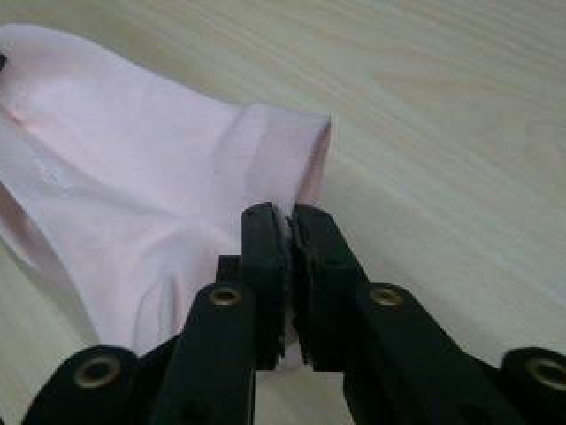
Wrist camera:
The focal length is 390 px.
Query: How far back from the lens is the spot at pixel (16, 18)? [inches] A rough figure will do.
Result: 10in
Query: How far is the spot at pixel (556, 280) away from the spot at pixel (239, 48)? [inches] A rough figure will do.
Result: 8in
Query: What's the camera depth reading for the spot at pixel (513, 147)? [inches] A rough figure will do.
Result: 7in
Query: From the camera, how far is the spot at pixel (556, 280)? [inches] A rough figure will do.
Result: 6in
